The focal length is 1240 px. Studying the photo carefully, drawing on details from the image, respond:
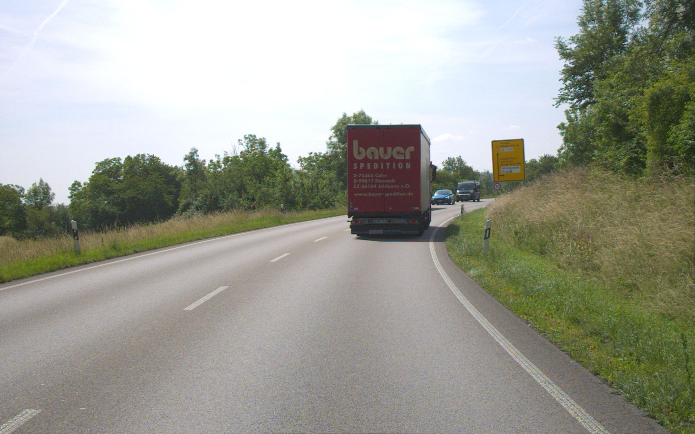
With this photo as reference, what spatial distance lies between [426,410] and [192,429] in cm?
177

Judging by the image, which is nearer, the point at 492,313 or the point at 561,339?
the point at 561,339

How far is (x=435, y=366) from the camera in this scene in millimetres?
11198

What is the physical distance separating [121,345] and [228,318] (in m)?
2.92

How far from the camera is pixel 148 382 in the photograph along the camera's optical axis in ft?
33.2

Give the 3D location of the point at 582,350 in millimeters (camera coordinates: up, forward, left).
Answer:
(-1377, 12497, -2389)

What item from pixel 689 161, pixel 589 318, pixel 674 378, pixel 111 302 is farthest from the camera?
pixel 689 161

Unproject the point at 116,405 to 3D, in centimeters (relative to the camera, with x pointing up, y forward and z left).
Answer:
(-138, 893, 164)

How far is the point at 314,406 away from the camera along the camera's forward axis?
9.01 m

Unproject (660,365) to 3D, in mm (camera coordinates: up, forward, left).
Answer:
(-1386, 11347, -2879)

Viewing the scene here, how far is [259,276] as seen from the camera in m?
23.2

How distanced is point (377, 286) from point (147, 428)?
40.5 ft

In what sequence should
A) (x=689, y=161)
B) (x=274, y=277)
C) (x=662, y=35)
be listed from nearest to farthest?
1. (x=274, y=277)
2. (x=689, y=161)
3. (x=662, y=35)

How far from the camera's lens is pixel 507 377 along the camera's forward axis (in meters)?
10.7

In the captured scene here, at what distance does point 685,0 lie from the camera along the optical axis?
31.5m

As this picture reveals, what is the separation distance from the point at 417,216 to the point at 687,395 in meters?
33.2

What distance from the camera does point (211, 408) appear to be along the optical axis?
8.95 m

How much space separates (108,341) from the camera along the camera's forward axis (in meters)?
12.9

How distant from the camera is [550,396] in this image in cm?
961

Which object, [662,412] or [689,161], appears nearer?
[662,412]

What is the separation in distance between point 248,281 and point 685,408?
1373cm

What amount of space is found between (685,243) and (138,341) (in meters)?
9.48

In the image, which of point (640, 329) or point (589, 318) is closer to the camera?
point (640, 329)
